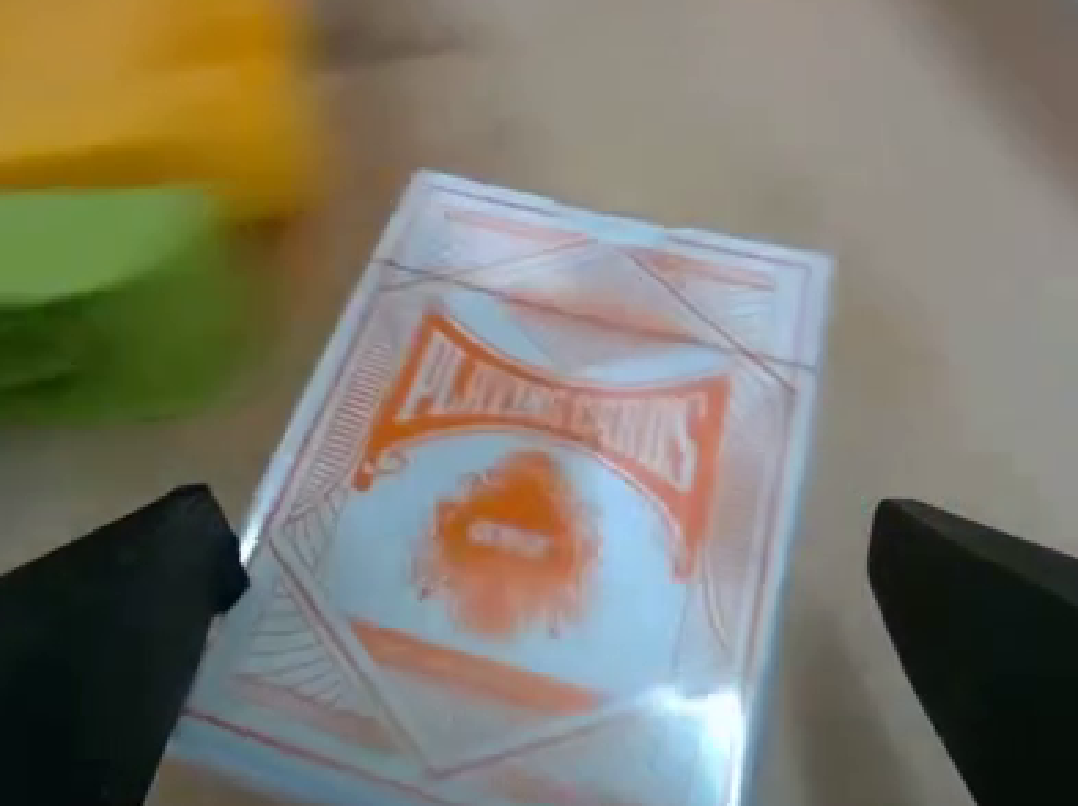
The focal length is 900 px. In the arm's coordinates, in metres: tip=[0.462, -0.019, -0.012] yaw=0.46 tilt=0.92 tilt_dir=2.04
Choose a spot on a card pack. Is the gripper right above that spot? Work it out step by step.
Card pack: at (522, 514)
Where the gripper would land: (553, 534)
Error right in the picture ≈ -0.003 m
Error up in the picture ≈ 0.003 m
Picture right, in the arm's axes = (cos(yaw), sin(yaw)) = (cos(0.46), sin(0.46)) = (0.896, 0.444)
Picture up, in the arm's axes = (-sin(yaw), cos(yaw)) = (-0.444, 0.896)
Move = error right × picture right + error up × picture up = -0.003 × (0.896, 0.444) + 0.003 × (-0.444, 0.896) = (-0.004, 0.001) m
New position = tip + move = (0.462, -0.019) + (-0.004, 0.001) = (0.458, -0.018) m
Distance to move = √((-0.004)² + 0.001²) = 0.004 m
Lined up (within 0.02 m)? 0.004 < 0.02, so yes
